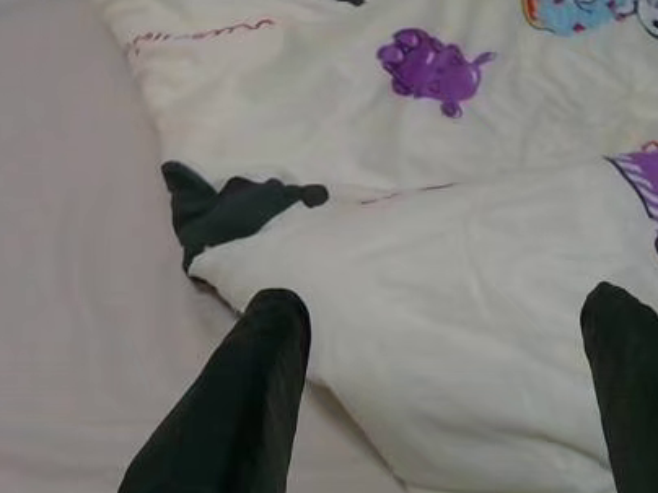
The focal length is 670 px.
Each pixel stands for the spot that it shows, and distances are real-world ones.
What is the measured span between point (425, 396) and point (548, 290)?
0.261 ft

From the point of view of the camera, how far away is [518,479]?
0.304 metres

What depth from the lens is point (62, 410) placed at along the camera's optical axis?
473 mm

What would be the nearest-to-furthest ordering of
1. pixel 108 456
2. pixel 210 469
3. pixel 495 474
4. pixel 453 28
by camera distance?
pixel 210 469 → pixel 495 474 → pixel 108 456 → pixel 453 28

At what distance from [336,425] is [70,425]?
0.582 ft

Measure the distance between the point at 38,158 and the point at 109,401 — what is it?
290 millimetres

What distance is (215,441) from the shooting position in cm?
7.2

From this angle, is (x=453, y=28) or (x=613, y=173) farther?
(x=453, y=28)

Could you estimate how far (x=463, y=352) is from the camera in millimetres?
305

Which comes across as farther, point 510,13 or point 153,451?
point 510,13

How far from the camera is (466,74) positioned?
57.1 centimetres

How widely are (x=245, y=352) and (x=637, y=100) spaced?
531 mm

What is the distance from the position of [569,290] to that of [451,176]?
18.9 centimetres

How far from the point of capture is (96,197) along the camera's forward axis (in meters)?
0.601

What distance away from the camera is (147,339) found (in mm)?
495

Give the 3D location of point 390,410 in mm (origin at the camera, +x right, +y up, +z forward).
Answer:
(29, -77, 320)

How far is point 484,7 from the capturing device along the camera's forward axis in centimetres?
63.5

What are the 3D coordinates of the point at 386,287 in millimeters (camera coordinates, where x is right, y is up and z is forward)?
(29, -20, 335)

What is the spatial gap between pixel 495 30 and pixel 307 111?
0.682ft

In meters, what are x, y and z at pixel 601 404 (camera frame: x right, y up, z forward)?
(0.041, -0.024, 0.099)

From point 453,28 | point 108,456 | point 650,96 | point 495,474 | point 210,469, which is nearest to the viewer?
point 210,469

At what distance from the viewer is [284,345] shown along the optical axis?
92 mm

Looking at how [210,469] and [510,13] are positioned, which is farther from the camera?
[510,13]
